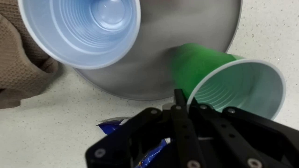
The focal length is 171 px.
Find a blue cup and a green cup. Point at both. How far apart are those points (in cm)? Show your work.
Blue cup: pixel (93, 30), depth ≈ 22.2 cm
Green cup: pixel (194, 63), depth ≈ 16.9 cm
Gap in the image plane ≈ 12.7 cm
Depth gap = 22.2 − 16.9 = 5.3 cm
Distance = √(gap in the image plane² + depth gap²) = √(12.7² + 5.3²) = 13.8 cm
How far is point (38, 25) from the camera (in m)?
0.14
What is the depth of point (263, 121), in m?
0.11
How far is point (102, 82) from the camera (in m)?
0.28
